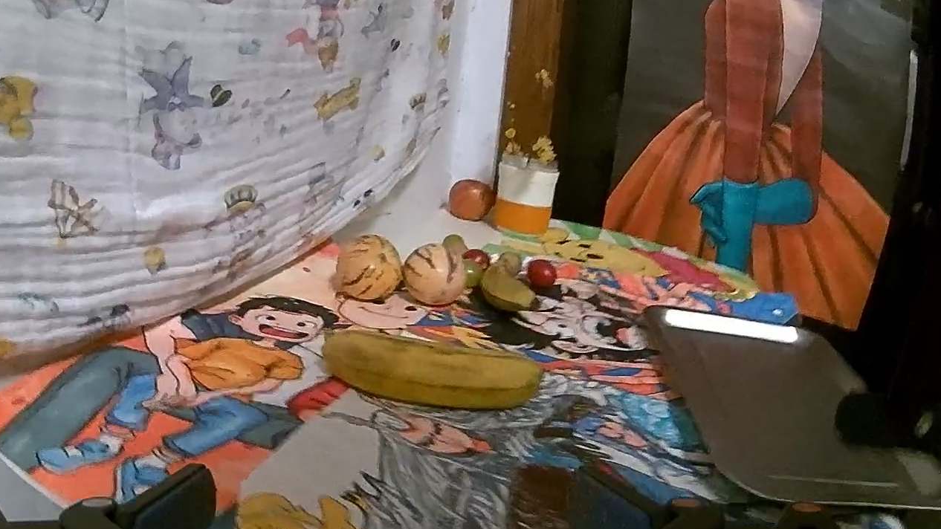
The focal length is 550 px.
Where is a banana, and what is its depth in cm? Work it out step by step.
Location: (400, 369)
Endpoints: (323, 356), (537, 389)
Apparent size = sqrt((537 - 323)^2 + (389 - 356)^2) = 217 px
Physical size: about 12.3 cm
Distance from the camera = focal length * physical size / apparent size = 550 * 12.3 / 217 = 31.2 cm
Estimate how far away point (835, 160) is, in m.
0.733
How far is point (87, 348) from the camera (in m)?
0.297
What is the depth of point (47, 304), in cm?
24.4
